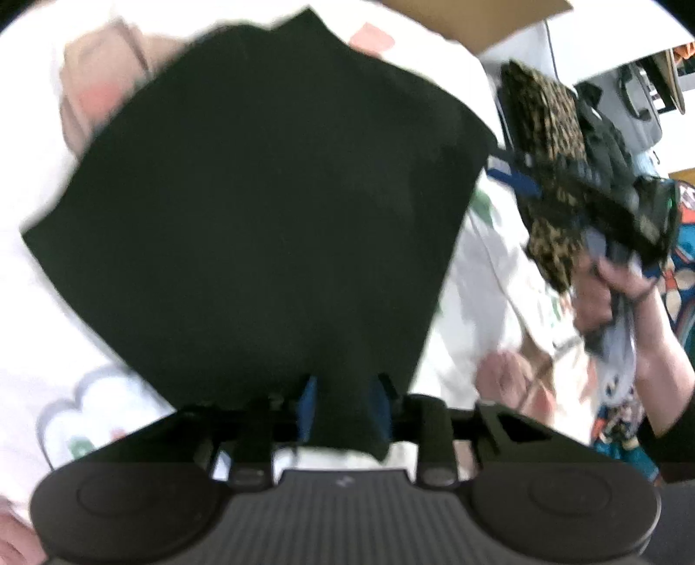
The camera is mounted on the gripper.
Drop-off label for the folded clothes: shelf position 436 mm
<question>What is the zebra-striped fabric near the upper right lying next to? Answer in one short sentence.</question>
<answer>The fabric near the upper right is leopard print rather than zebra-striped, and it lies next to some dark fabric.</answer>
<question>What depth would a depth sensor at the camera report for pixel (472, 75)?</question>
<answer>About 32.4 centimetres.</answer>
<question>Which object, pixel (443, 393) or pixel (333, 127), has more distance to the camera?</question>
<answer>Pixel (443, 393).</answer>
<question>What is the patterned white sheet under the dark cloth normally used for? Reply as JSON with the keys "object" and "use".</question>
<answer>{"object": "patterned white sheet", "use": "covering a bed or mattress"}</answer>
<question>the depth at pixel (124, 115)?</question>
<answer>About 14.1 centimetres.</answer>
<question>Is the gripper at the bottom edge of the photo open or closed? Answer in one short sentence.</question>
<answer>The gripper is open, with a gap between its two jaws.</answer>
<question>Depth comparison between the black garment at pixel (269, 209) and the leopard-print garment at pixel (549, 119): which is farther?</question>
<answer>The leopard-print garment.</answer>
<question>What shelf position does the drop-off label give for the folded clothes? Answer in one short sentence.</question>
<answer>The label gives a shelf position of 436 mm.</answer>
